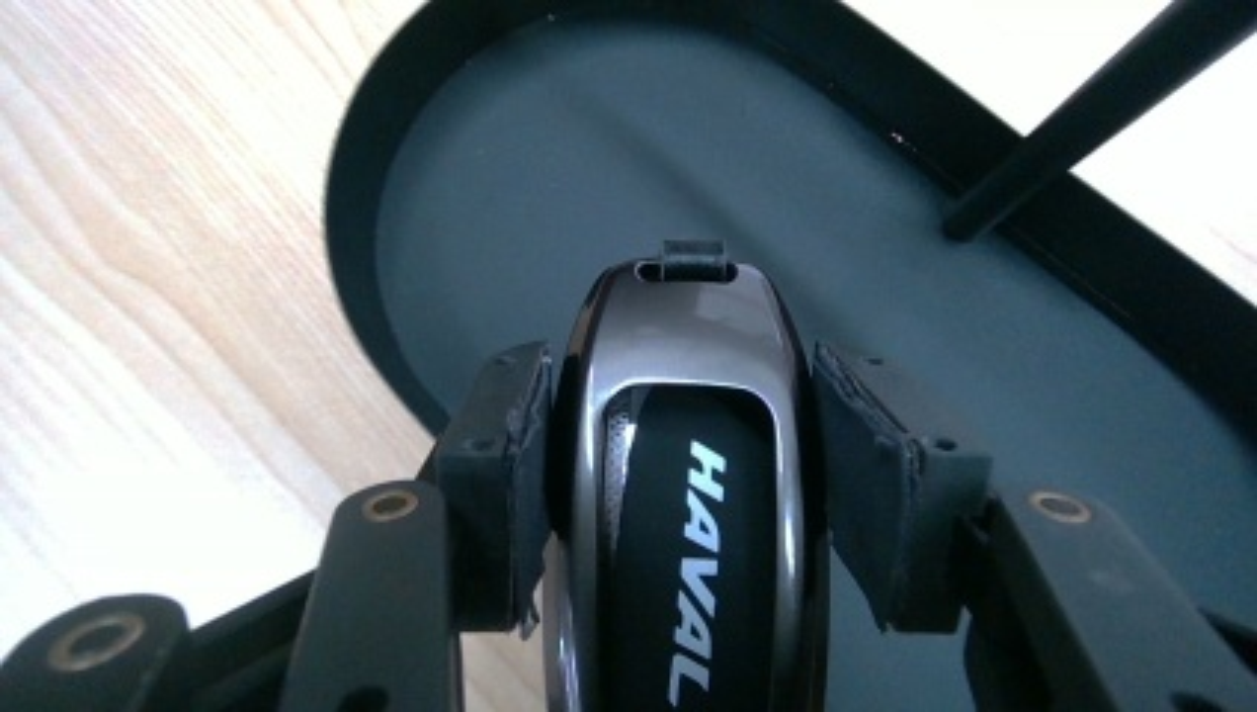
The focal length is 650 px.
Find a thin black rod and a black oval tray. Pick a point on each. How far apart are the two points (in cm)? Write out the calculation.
Thin black rod: pixel (1095, 114), depth: about 12.2 cm
Black oval tray: pixel (490, 223), depth: about 19.6 cm
Offset across the image: about 13.1 cm
Depth offset = 19.6 - 12.2 = 7.4 cm
Distance = sqrt(offset across the image^2 + depth offset^2) = sqrt(13.1^2 + 7.4^2) = 15.0 cm
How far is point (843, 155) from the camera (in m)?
0.193
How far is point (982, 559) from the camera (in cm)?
6.7
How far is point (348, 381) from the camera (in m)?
0.190
